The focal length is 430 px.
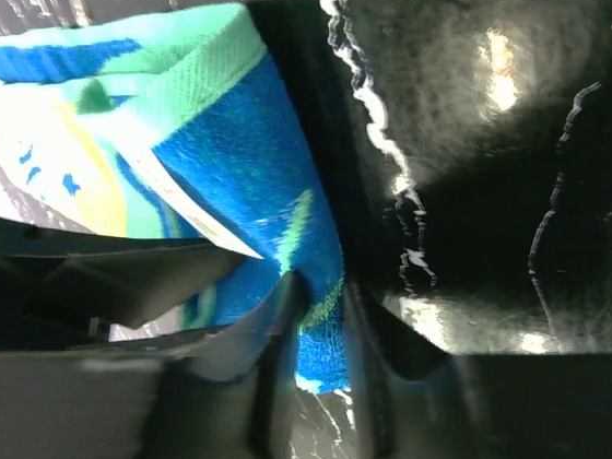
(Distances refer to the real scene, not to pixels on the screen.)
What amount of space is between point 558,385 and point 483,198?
0.073m

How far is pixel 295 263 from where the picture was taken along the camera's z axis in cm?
12.9

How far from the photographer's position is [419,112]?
99 mm

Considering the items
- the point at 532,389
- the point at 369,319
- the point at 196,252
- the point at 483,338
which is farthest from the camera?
the point at 196,252

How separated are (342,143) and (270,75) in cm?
2.7

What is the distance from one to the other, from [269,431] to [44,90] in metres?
0.257

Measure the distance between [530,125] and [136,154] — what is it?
0.094 metres

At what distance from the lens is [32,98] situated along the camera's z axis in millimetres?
277

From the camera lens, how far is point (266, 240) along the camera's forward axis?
0.124m

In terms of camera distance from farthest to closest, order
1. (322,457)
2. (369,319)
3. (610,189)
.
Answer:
(322,457) → (369,319) → (610,189)

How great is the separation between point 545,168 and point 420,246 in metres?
0.043

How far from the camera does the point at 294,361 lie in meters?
0.139

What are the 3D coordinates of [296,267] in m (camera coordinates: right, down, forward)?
(-0.003, 0.011, 0.130)

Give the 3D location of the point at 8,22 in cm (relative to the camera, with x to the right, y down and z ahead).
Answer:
(-18.7, -13.0, 27.3)

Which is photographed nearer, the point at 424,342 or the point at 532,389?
the point at 532,389

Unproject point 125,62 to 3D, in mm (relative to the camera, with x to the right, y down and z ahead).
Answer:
(-78, -72, 186)

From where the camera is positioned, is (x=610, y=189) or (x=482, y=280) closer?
(x=610, y=189)

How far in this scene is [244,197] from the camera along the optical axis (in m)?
0.116

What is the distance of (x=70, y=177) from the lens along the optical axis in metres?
0.308

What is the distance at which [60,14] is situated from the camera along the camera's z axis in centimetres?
21.2

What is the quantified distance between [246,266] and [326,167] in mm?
69

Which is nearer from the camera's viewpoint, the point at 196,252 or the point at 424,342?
the point at 424,342

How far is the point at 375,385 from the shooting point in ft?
0.250
